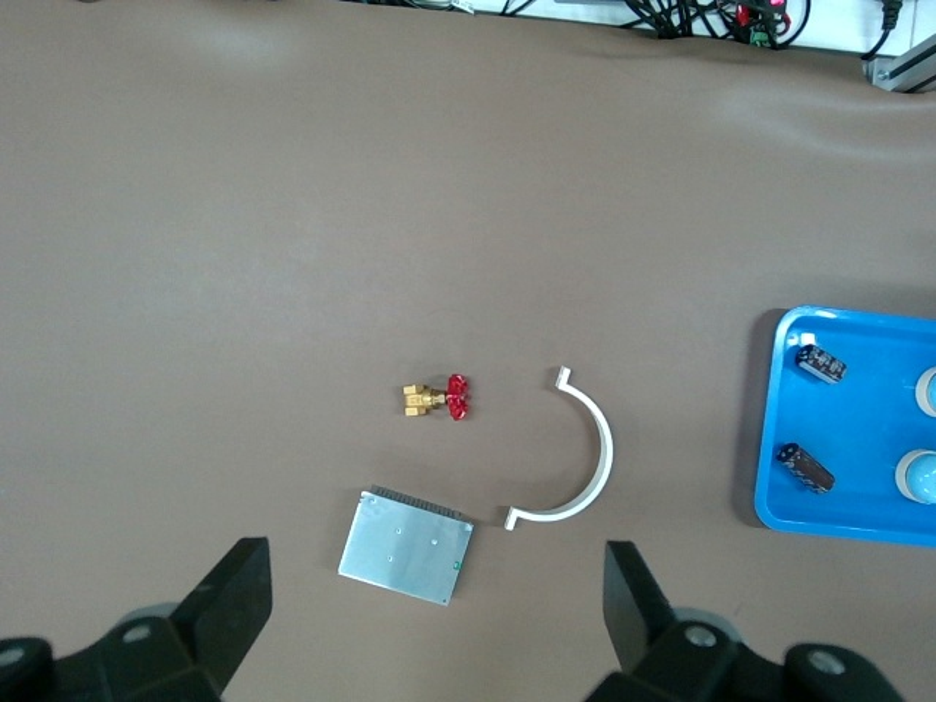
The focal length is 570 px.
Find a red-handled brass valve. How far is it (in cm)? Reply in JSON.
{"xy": [420, 398], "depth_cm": 64.3}
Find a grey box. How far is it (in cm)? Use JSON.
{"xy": [407, 541], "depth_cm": 63.2}
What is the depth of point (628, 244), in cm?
67.1
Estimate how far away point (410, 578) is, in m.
0.633
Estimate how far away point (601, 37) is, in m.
0.666
